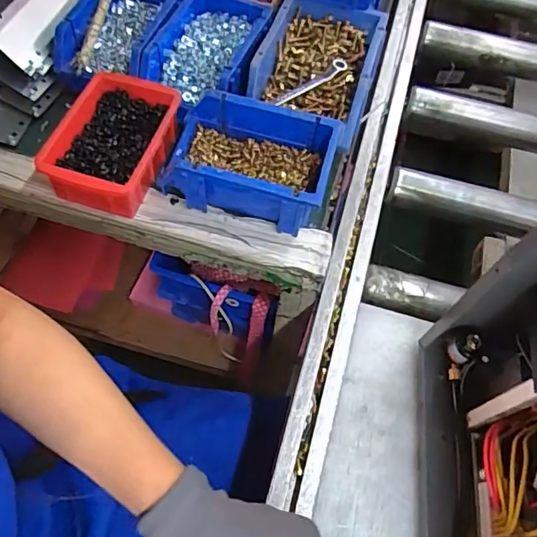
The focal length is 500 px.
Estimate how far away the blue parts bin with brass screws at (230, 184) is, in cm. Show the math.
Edge pixels: (174, 146), (327, 187)
Physical size ≈ 15.8 cm
Size in the image = √((327 - 174)² + (187 - 146)²) = 158 px
Depth = focal length · physical size / size in the image = 500 · 15.8 / 158 = 50.0 cm
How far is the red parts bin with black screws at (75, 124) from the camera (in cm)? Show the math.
Edge pixels: (146, 80), (76, 203)
Physical size ≈ 14.6 cm
Size in the image = √((146 - 76)² + (203 - 80)²) = 142 px
Depth = focal length · physical size / size in the image = 500 · 14.6 / 142 = 51.4 cm
